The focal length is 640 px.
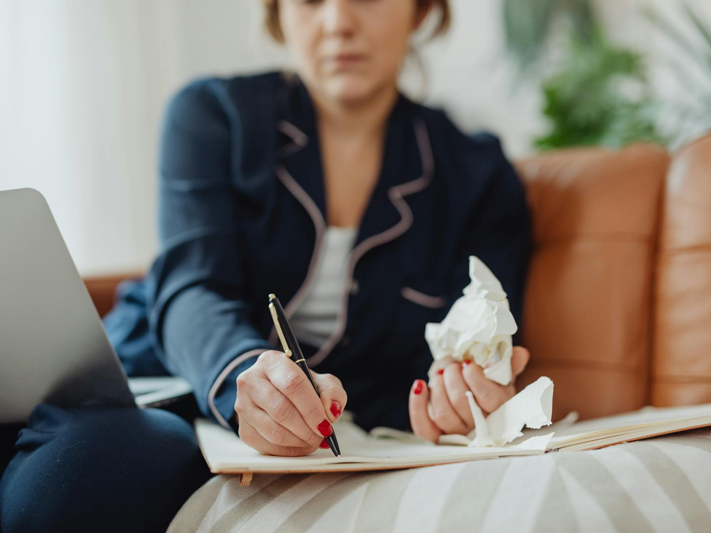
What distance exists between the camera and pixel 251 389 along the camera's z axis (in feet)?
1.84

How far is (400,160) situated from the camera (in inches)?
38.1

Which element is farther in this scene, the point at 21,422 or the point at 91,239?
the point at 91,239

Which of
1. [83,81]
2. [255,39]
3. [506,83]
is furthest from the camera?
[506,83]

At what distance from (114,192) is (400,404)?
1313 millimetres

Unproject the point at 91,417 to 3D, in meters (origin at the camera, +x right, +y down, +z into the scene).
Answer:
(-0.25, 0.14, 0.61)

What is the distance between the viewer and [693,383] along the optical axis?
834 mm

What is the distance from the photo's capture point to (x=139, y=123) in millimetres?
1895

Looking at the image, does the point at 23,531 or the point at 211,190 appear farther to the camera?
the point at 211,190

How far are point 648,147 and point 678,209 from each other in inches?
6.2

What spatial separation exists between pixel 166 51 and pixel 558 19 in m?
1.26

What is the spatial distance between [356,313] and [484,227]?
0.23 m

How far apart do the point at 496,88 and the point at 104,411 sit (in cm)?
193

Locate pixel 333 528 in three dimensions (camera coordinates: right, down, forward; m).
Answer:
(-0.02, 0.20, 0.50)

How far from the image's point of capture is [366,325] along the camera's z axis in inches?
34.5

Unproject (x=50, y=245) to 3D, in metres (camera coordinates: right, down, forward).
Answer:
(-0.27, -0.02, 0.58)

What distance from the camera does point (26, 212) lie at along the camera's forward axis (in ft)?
1.84

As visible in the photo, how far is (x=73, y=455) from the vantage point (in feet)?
1.85

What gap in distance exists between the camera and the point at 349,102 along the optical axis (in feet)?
3.18

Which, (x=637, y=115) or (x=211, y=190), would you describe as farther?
(x=637, y=115)

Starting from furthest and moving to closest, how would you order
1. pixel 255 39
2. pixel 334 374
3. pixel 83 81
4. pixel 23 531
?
pixel 83 81 → pixel 255 39 → pixel 334 374 → pixel 23 531

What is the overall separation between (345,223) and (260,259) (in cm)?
14

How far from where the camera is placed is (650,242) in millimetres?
920
